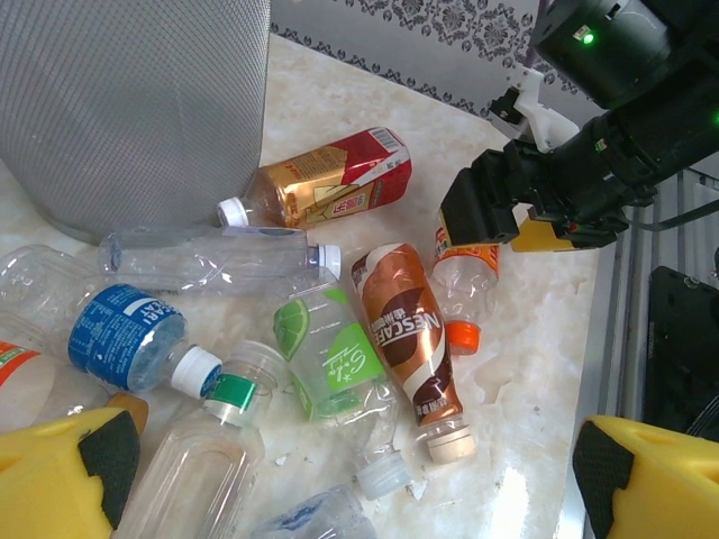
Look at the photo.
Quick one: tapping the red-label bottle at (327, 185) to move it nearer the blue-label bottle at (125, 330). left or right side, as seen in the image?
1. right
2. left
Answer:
1
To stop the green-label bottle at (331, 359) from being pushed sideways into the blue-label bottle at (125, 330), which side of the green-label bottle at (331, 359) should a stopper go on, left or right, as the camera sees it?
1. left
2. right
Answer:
1
